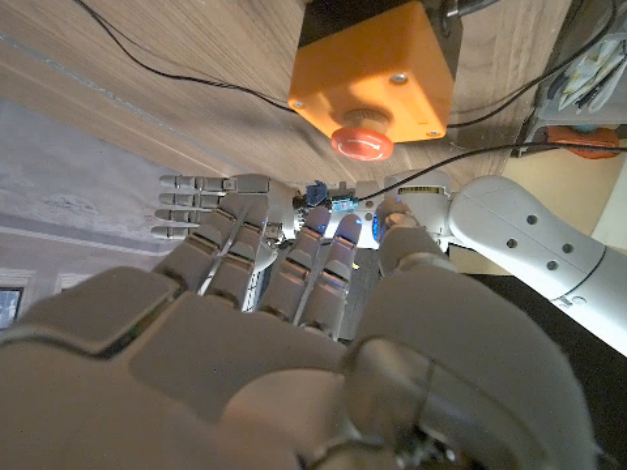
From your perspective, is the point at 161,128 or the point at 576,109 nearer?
the point at 161,128

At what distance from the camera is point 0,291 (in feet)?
1.498

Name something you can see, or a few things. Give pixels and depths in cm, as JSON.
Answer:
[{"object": "orange box", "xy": [378, 65], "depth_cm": 15.6}]

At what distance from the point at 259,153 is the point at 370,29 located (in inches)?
14.52

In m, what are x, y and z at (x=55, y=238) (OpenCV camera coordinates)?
(-0.512, 0.006, 0.526)

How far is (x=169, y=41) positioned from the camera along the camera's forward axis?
251mm

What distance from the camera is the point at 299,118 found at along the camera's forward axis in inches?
13.84

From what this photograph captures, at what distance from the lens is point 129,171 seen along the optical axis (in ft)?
2.163

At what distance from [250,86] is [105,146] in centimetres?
49.9

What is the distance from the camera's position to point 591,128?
65.59 inches

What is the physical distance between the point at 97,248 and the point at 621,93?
2.056m

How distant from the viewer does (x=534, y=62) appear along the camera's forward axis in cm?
21.9

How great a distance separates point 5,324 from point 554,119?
6.831 ft

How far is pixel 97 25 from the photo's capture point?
24.3 centimetres

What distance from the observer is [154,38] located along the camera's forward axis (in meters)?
0.250

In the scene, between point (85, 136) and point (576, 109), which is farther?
point (576, 109)

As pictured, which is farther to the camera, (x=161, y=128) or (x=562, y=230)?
(x=161, y=128)

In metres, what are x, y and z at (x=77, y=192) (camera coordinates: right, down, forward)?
(-0.491, -0.082, 0.560)
